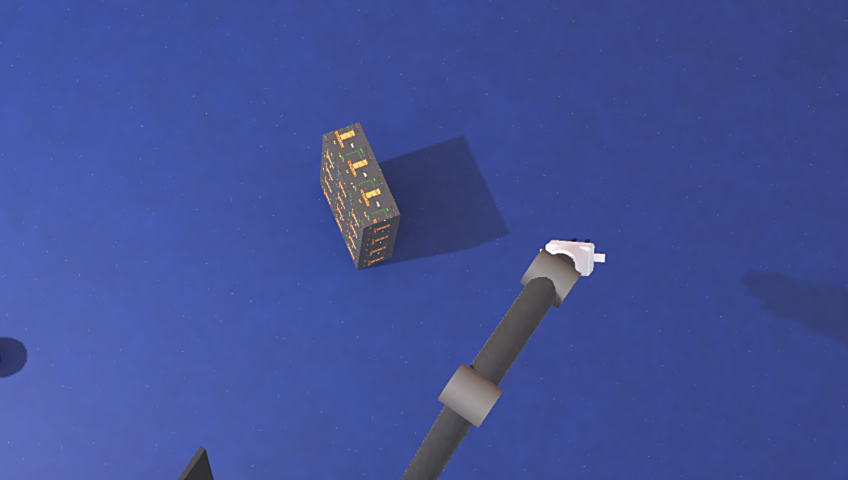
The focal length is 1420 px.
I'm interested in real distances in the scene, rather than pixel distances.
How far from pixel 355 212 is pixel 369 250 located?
0.385 ft

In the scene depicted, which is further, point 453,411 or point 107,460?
point 107,460

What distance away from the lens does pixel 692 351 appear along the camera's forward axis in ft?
7.691

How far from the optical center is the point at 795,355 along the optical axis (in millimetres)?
2358

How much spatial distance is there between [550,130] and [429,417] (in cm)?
55.1

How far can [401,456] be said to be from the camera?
2.241 meters

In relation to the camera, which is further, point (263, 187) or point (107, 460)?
point (263, 187)

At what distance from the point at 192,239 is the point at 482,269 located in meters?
0.481

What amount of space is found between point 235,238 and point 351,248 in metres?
0.194

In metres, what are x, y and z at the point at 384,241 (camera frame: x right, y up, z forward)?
(-0.063, -0.002, 2.253)

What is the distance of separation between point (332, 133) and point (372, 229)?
0.163 metres

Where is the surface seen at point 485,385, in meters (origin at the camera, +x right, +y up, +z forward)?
(0.075, -0.176, 1.721)

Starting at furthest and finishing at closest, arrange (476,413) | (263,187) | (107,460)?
(263,187)
(107,460)
(476,413)

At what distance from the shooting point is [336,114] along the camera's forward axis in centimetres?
242.8

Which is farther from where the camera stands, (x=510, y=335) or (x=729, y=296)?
(x=729, y=296)

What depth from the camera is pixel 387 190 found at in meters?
2.171

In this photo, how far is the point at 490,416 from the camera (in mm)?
2276

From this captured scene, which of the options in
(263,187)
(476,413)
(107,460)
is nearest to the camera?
(476,413)

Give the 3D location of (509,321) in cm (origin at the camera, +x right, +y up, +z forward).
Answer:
(10.8, -10.3, 179.1)

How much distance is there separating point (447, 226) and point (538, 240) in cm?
15.5

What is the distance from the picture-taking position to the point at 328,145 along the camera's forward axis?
2.187 meters

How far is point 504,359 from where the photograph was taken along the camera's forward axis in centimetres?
175.8

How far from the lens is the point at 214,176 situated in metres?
2.370
